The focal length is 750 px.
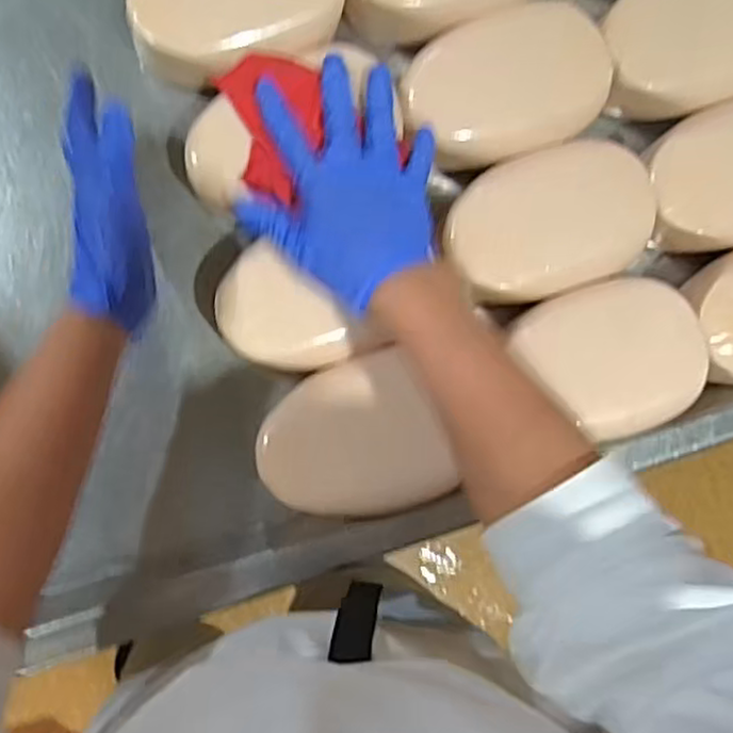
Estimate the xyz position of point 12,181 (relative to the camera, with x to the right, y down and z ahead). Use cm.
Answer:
(-25.4, -13.2, 51.0)

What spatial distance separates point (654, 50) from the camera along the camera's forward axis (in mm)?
564

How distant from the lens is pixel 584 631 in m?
0.337

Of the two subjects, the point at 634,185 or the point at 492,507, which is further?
the point at 634,185

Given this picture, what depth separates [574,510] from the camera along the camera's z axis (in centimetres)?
35.5

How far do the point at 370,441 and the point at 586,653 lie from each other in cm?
21.0

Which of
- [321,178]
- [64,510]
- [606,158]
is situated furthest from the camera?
[606,158]

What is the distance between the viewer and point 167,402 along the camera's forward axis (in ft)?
1.721

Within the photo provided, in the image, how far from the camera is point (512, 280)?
0.538 metres

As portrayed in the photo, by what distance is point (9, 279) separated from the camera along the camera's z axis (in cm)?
50.8

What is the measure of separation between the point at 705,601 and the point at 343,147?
318 mm

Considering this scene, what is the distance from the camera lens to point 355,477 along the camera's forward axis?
1.681 ft

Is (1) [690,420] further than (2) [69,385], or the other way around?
(1) [690,420]

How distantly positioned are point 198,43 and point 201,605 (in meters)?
0.398

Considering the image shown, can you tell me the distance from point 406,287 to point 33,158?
301mm

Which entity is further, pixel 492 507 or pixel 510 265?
pixel 510 265

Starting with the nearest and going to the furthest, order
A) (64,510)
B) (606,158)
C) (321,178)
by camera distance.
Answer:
(64,510)
(321,178)
(606,158)

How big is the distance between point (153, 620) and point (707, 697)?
0.374 meters

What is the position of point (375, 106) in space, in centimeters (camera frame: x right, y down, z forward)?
(0.5, -17.0, 48.2)

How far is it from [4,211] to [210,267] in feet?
0.494

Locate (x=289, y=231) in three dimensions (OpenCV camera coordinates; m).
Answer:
(-0.048, -0.083, 0.451)

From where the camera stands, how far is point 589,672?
13.05 inches

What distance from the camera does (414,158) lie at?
1.615 feet
